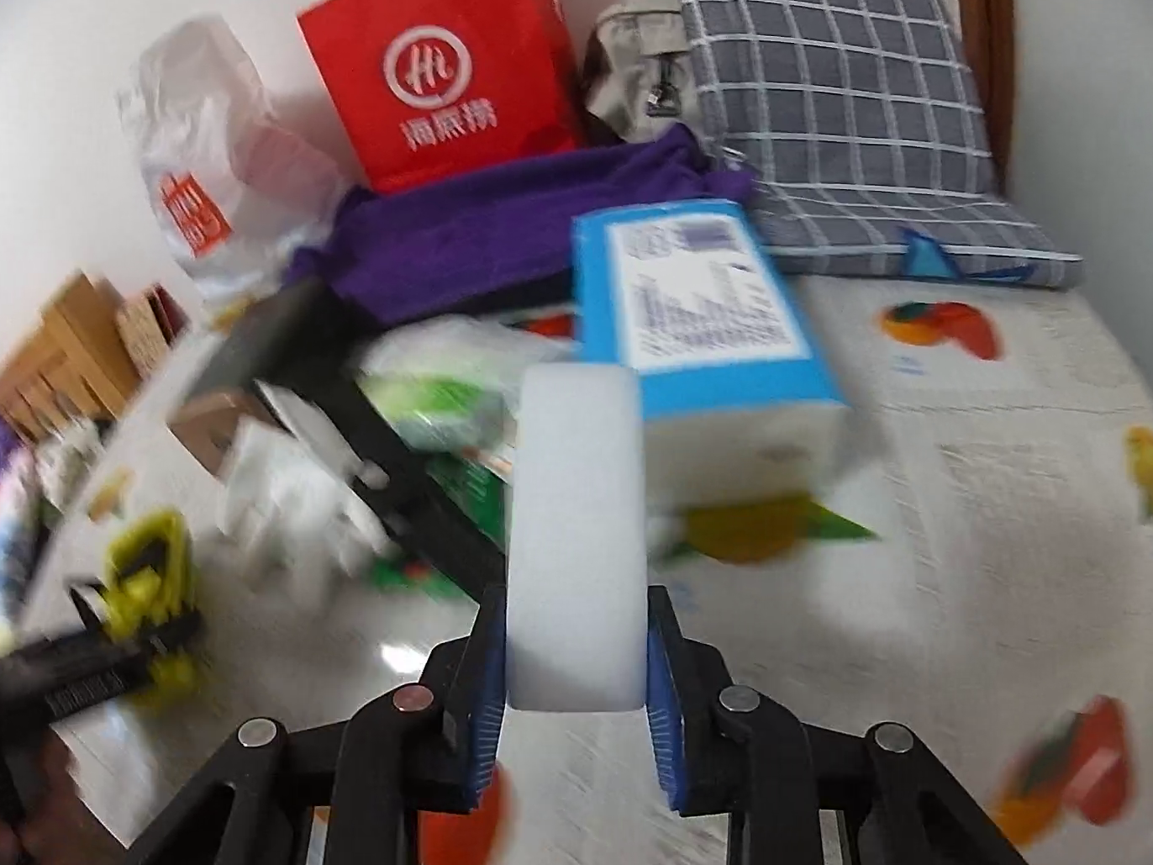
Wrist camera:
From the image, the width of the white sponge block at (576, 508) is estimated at 1 inch.
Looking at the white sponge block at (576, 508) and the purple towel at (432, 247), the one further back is the purple towel.
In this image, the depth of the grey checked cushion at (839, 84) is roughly 11 inches.
